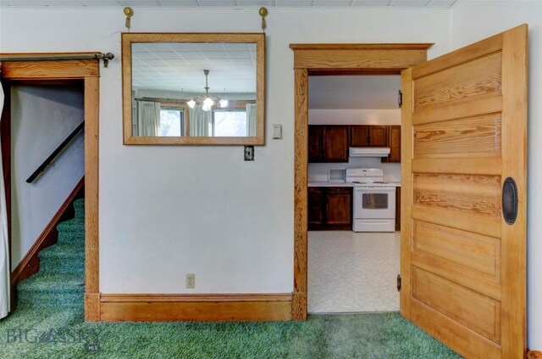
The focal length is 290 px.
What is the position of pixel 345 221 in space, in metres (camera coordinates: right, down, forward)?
(1.48, 0.83, 5.62)

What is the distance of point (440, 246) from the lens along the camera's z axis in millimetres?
1962

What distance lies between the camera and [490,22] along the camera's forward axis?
183 centimetres

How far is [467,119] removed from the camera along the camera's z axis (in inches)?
70.6

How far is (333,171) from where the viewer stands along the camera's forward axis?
6160mm

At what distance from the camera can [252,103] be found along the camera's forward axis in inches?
85.2

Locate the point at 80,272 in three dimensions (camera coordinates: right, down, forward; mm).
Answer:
(-1788, 876, 2684)

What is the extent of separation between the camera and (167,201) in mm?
2230

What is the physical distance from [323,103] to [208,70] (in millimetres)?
3810

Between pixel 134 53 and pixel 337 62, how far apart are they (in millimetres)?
1547

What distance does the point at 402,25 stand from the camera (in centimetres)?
218

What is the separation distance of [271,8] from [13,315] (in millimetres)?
3125

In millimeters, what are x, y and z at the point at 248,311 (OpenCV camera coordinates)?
(-174, 1020, 2217)

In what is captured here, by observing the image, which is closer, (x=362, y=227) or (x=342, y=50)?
(x=342, y=50)

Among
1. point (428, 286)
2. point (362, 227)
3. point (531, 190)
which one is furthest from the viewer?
point (362, 227)

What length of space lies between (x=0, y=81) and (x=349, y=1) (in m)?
2.67

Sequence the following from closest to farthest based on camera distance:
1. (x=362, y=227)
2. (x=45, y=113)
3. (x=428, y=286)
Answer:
(x=428, y=286) → (x=45, y=113) → (x=362, y=227)

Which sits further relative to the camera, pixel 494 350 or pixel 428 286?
pixel 428 286

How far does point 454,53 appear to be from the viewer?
1.85m

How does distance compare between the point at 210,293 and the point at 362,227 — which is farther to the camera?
the point at 362,227

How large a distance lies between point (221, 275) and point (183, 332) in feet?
1.53

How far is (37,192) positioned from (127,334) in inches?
67.5

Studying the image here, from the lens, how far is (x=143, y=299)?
2.22 m
